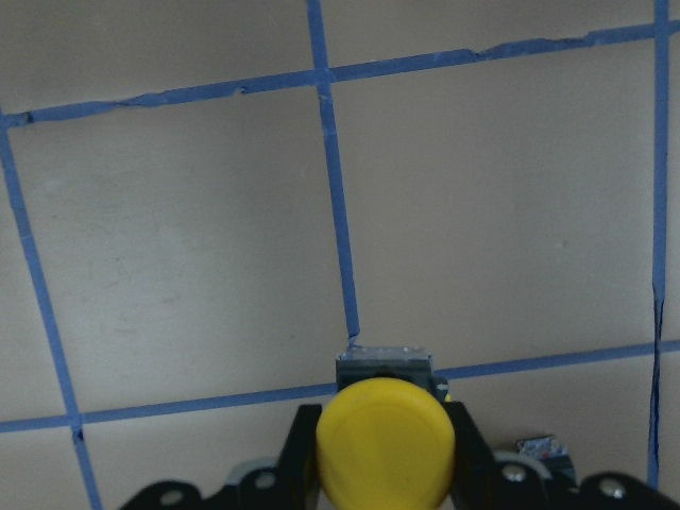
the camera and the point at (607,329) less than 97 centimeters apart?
Yes
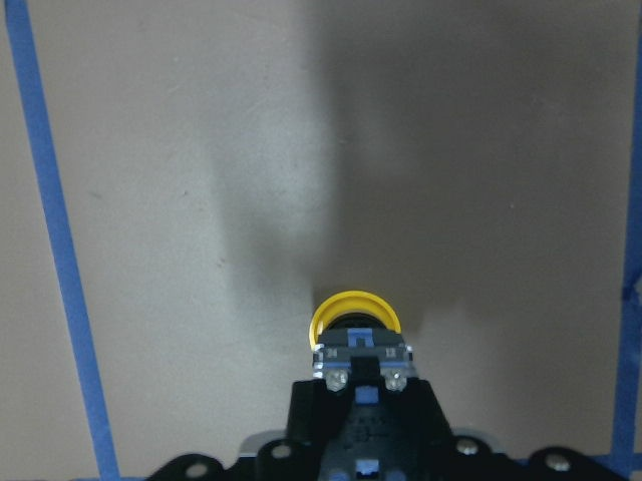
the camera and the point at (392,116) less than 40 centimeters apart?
Yes
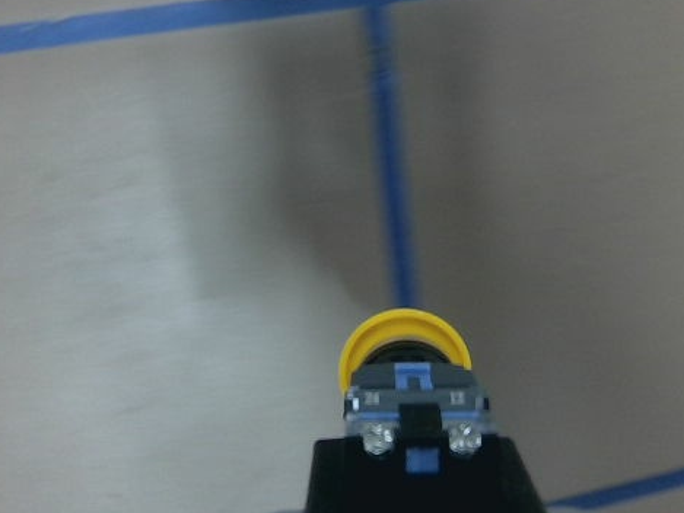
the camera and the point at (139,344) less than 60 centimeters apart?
Yes
